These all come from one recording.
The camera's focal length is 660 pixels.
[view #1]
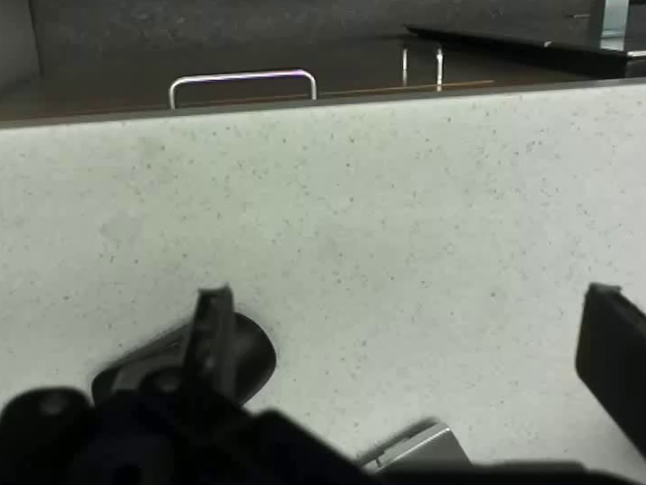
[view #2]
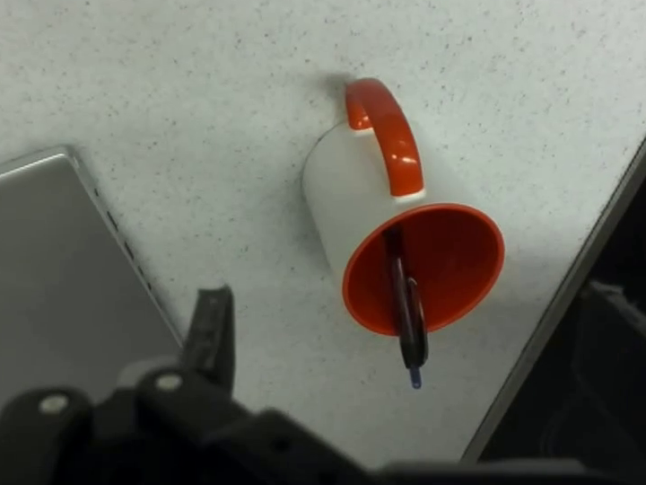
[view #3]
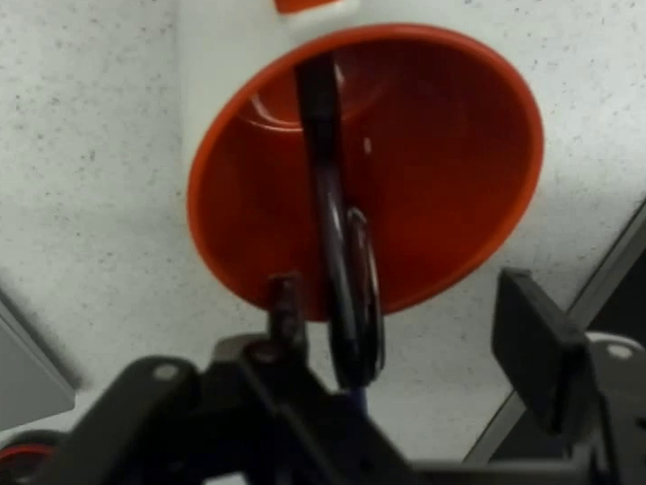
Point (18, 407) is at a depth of 0.304 m.
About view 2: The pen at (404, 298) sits 0.351 m from the camera.
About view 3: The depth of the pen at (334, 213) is 0.161 m.
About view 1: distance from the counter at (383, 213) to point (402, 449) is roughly 0.164 m
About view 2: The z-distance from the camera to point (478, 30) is 0.366 m.
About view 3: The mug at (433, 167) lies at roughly 0.188 m from the camera.
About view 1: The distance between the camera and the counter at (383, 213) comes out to 0.401 m.
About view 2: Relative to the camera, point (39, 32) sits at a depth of 0.312 m.
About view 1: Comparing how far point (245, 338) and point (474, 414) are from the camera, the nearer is point (245, 338).
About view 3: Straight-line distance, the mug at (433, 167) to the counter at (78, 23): 0.124 m.
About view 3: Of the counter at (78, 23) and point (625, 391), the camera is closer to point (625, 391).
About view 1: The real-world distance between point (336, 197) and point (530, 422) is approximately 0.225 m.
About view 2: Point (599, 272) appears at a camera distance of 0.492 m.
